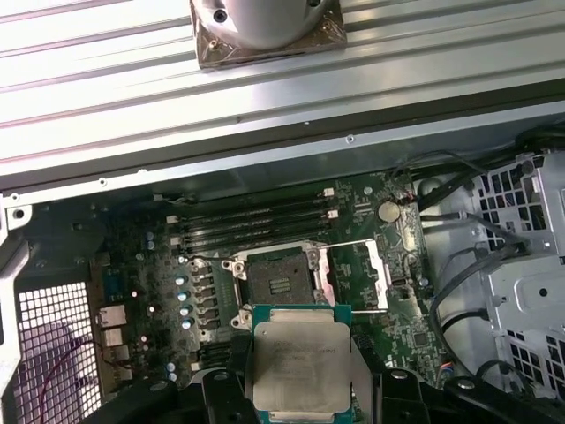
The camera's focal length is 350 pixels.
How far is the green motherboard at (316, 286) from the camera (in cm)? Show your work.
Physical size: about 28.2 cm
Opposite edges: (126, 307), (427, 274)
Apparent size = sqrt((427 - 126)^2 + (307 - 274)^2) = 303 px
Depth = focal length * physical size / apparent size = 350 * 28.2 / 303 = 32.6 cm
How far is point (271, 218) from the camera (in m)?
0.335
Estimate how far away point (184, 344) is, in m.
0.329
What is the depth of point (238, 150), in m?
0.191
